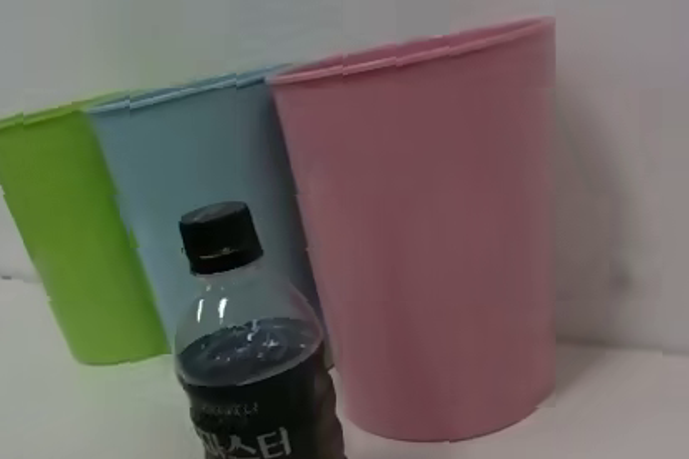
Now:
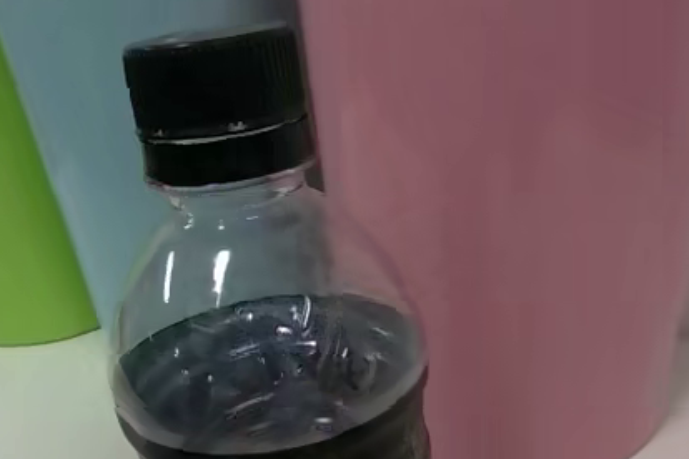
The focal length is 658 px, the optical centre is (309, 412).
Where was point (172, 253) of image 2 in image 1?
[201, 300]
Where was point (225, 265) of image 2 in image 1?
[224, 305]
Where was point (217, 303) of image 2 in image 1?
[221, 323]
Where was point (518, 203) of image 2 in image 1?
[411, 263]
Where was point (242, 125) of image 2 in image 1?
[227, 248]
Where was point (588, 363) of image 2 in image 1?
[472, 359]
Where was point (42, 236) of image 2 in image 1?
[127, 286]
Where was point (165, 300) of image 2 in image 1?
[198, 321]
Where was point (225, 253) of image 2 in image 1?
[224, 300]
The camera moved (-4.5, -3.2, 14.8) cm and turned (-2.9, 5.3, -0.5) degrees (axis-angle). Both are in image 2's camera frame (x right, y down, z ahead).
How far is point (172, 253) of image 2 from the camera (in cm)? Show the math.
In image 1: (201, 300)
Lens distortion: small
Corrected for the turn = (201, 300) rotated by (2.9, -5.3, 0.5) degrees = (137, 262)
Parallax in x = 137 - 172 = -35 px
Pixels from centre = 137 - 309 = -172 px
Depth = (focal length * move right - pixels from centre * move ahead) / parallax = (658 * (-4.5) - (-172) * 14.8) / (-35) = (-2961 - (-2545.6)) / (-35) = -415.4 / (-35) = 11.9 cm
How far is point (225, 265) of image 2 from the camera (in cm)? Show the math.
In image 1: (224, 305)
Lens distortion: small
Corrected for the turn = (224, 305) rotated by (2.9, -5.3, 0.5) degrees = (161, 267)
Parallax in x = 161 - 225 = -64 px
Pixels from centre = 161 - 309 = -148 px
Depth = (focal length * move right - pixels from centre * move ahead) / parallax = (658 * (-4.5) - (-148) * 14.8) / (-64) = (-2961 - (-2190.4)) / (-64) = -770.6 / (-64) = 12.0 cm
